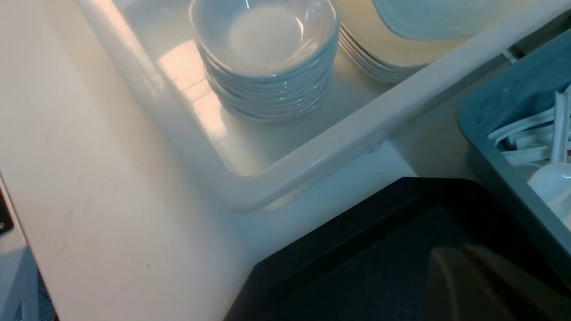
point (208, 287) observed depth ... 0.423 metres
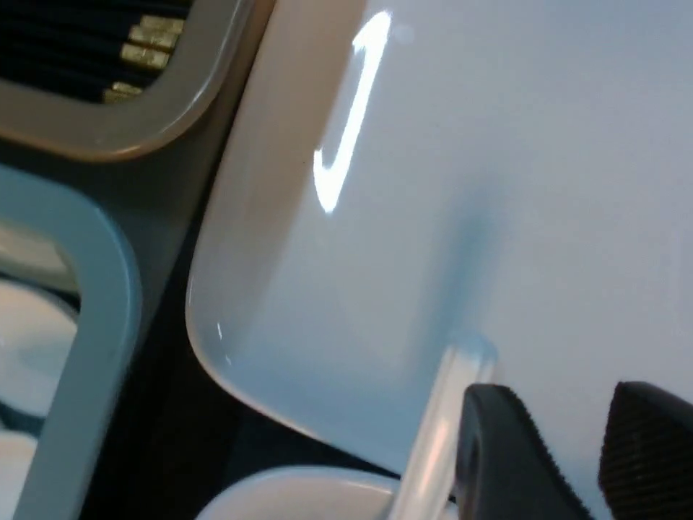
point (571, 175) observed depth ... 0.236 metres
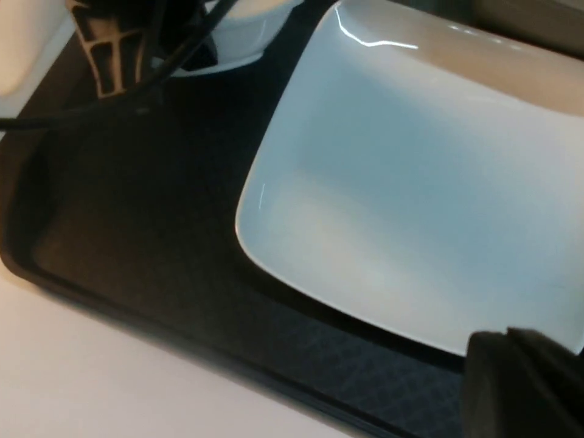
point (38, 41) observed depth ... 0.430 metres
